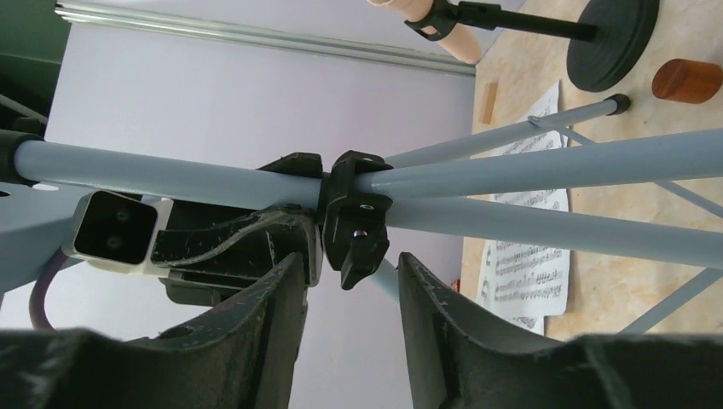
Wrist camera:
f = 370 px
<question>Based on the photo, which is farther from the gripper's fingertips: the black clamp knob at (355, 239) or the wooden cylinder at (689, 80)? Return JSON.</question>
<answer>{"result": "wooden cylinder"}</answer>
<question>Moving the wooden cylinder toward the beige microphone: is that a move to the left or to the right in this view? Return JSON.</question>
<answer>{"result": "left"}</answer>
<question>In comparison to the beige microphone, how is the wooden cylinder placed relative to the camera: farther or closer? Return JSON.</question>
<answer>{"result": "closer"}</answer>
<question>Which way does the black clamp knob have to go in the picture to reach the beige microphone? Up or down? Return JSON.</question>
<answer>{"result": "up"}</answer>
